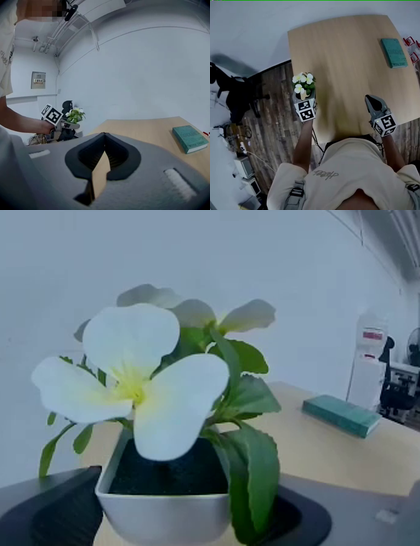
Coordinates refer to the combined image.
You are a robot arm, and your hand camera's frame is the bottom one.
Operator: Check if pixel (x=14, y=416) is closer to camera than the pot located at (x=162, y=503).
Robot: no
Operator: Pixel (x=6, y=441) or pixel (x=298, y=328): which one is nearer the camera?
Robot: pixel (x=6, y=441)
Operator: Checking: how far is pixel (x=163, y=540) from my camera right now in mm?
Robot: 68 millimetres
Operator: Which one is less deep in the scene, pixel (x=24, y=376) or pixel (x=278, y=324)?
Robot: pixel (x=24, y=376)
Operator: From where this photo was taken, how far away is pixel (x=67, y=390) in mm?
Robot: 63 millimetres
